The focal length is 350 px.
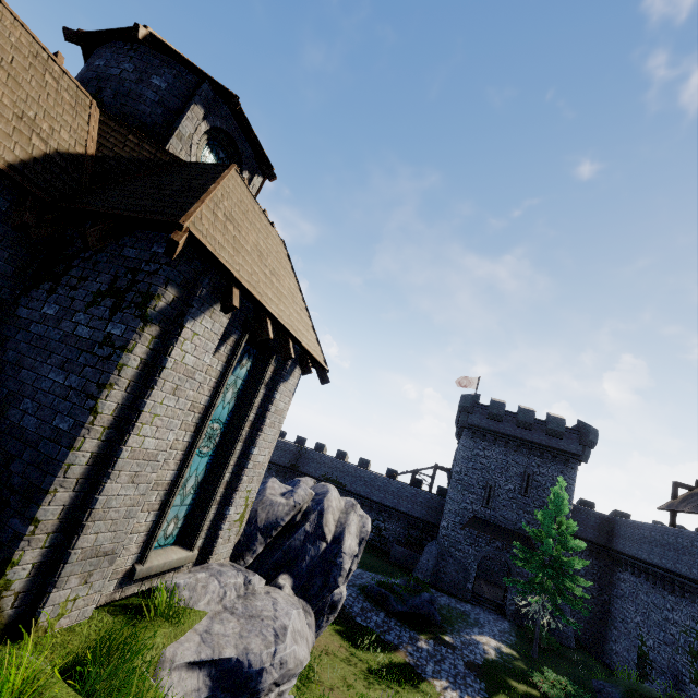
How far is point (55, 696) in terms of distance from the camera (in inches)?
148

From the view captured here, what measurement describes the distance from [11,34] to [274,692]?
1294cm

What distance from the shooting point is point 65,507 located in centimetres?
490

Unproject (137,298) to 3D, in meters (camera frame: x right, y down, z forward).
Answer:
(-3.32, -0.80, 5.50)

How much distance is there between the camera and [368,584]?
23359mm

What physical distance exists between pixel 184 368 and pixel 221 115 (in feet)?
28.4

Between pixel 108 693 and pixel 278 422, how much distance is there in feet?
19.3

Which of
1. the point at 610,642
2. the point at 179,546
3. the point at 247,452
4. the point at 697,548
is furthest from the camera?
the point at 610,642

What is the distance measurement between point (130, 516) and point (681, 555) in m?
30.2

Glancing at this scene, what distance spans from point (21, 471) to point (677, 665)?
3269 centimetres

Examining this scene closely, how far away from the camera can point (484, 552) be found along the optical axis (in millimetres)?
30047

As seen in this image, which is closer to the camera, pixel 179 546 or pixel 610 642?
pixel 179 546

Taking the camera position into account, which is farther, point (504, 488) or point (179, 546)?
point (504, 488)

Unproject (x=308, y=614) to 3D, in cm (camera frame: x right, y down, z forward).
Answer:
(-110, 713, 937)

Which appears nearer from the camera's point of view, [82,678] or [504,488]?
[82,678]

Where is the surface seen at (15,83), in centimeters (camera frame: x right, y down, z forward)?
(-581, -463, 608)

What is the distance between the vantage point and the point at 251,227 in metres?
8.26

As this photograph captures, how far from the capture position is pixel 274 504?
10.6 meters

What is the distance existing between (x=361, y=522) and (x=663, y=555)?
23.5 meters

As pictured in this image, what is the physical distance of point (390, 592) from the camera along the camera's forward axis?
20844 mm

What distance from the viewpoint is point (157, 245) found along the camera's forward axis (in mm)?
5816

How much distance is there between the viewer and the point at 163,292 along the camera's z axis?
18.3ft

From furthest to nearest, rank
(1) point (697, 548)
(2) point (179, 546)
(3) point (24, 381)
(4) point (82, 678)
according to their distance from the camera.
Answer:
(1) point (697, 548) > (2) point (179, 546) > (3) point (24, 381) > (4) point (82, 678)
